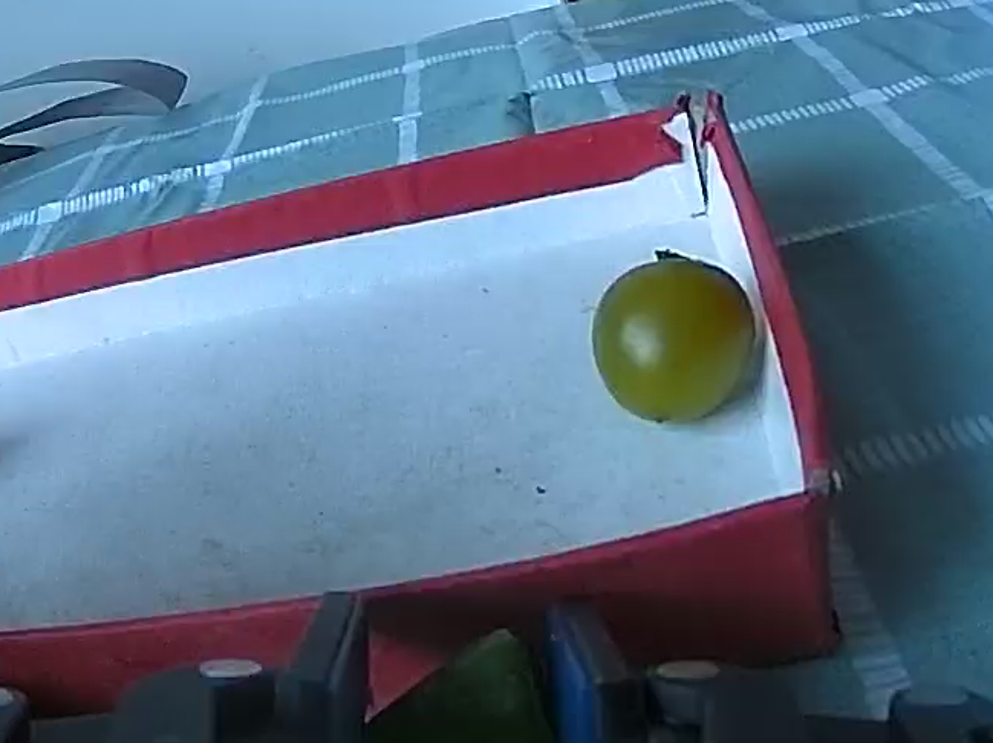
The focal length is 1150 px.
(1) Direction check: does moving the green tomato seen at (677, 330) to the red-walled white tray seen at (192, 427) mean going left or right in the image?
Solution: Left.
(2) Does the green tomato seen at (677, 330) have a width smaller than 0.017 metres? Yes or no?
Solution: No.
